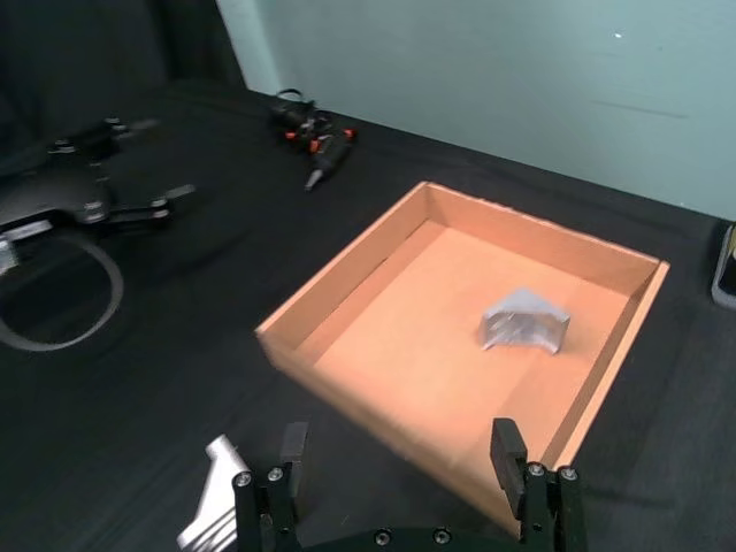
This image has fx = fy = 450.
Could you work out the distance between pixel (611,411) and pixel (109,289) in mm? Roughly is fine. Don't use digits.
Answer:
Four hundred nine millimetres
Tell me the distance between pixel (277,499) and pixel (620,144). (Unit: mm) Roughly is fine. Don't use digits.
Answer:
Seven hundred seventeen millimetres
In terms of distance to the camera, which is greater: pixel (419,36) or pixel (620,144)?
Answer:
Pixel (419,36)
Can you tell how much farther the camera is from pixel (63,475) than from pixel (277,499) in mm? Roughly is fine. Don't use digits.
Answer:
One hundred sixty millimetres
Estimate depth: pixel (109,289). (Unit: mm) Roughly is fine. Don't use digits.
Answer:
Four hundred four millimetres
